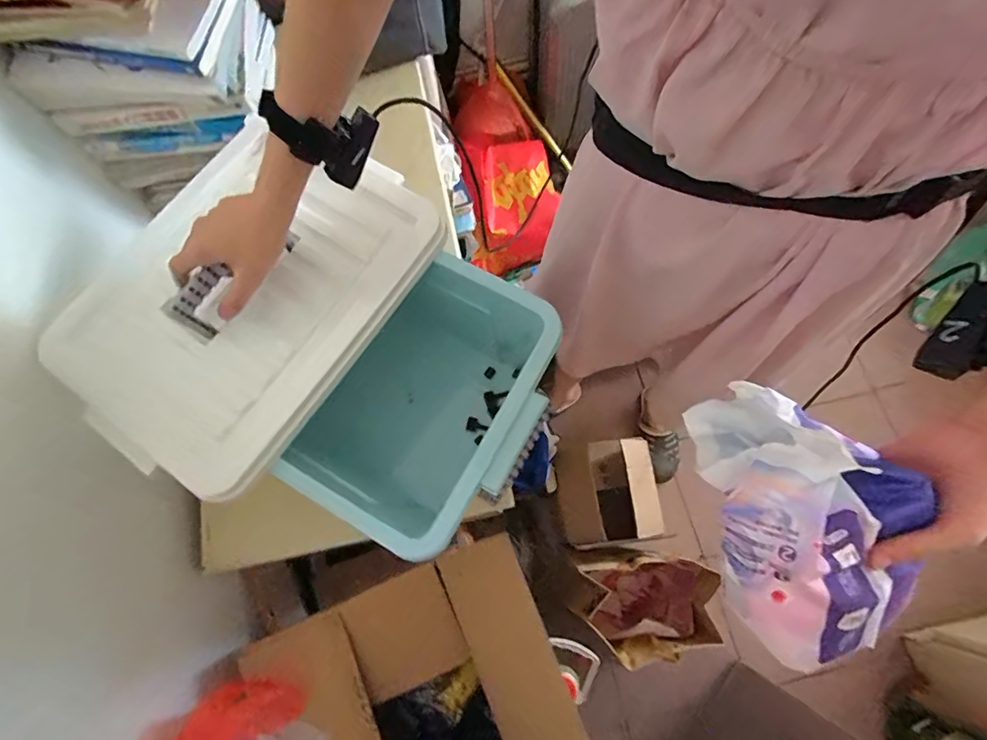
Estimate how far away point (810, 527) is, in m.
0.320
